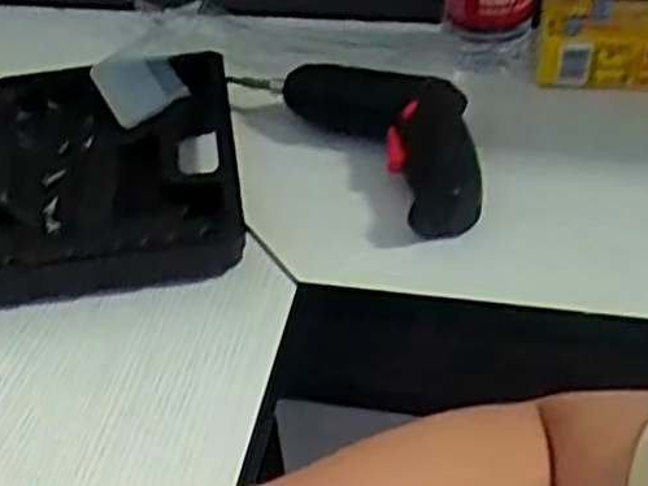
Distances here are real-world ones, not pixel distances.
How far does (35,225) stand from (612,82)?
39.7 cm

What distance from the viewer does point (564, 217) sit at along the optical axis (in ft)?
1.789

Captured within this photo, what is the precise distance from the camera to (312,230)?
0.524 meters

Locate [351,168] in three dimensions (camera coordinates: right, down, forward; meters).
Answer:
(0.017, -0.048, 0.576)

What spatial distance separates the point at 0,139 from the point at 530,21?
1.223ft

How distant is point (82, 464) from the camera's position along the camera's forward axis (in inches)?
16.55

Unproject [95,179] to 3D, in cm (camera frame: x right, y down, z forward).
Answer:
(-14.6, -4.0, 56.6)

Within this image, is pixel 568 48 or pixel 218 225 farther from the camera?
pixel 568 48

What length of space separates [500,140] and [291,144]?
13.6 centimetres

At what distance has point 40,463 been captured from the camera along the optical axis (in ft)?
1.368

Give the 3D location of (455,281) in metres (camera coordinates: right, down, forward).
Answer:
(0.070, 0.021, 0.486)

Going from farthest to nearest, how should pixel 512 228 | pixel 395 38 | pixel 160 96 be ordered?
pixel 395 38 > pixel 160 96 > pixel 512 228

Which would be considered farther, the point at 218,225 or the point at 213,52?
the point at 213,52

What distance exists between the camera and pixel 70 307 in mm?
498

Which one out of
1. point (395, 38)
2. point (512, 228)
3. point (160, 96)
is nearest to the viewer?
point (512, 228)

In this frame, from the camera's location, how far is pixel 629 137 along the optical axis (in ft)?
1.959

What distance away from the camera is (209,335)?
482 mm

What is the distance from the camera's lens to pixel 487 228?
527mm

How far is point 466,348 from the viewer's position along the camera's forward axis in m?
0.538

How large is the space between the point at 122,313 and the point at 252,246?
84 millimetres

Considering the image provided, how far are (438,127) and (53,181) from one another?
25.0 cm

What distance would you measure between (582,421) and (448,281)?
15.1 centimetres
